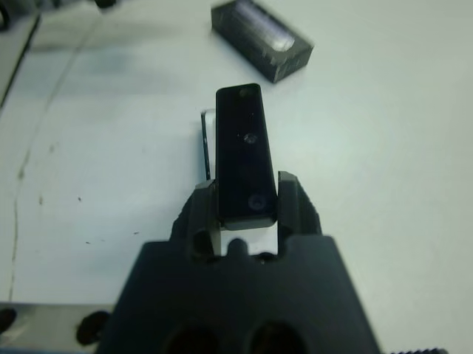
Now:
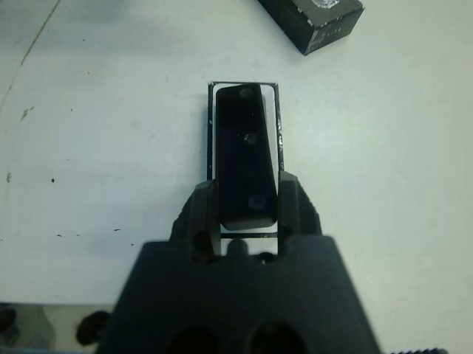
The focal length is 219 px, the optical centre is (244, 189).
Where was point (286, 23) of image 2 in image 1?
[256, 62]
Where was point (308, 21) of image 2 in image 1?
[270, 62]
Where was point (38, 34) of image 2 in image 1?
[56, 85]
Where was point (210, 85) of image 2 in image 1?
[202, 113]
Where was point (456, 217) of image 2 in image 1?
[412, 198]
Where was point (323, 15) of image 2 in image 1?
[282, 55]
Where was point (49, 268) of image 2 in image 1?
[78, 270]
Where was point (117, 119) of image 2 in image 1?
[128, 147]
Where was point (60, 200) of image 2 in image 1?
[85, 214]
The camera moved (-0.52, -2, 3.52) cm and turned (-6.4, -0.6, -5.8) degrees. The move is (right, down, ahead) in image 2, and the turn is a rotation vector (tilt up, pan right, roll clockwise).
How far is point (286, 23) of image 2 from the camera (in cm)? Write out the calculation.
Same point in image 1: (256, 62)
Lens distortion: small
With the camera's turn undone = (256, 62) rotated by (6.4, 0.6, 5.8) degrees = (274, 29)
Parallax in x = 274 - 286 = -12 px
Pixels from centre = 274 - 244 = 30 px
Depth = (focal length * move right - pixels from centre * move ahead) / parallax = (219 * (-0.52) - 30 * 3.52) / (-12) = (-113.88 - 105.6) / (-12) = -219.48 / (-12) = 18.3 cm
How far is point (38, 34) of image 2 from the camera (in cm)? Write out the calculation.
Same point in image 1: (56, 85)
Lens distortion: too large to triangulate
Estimated depth: about 17.8 cm
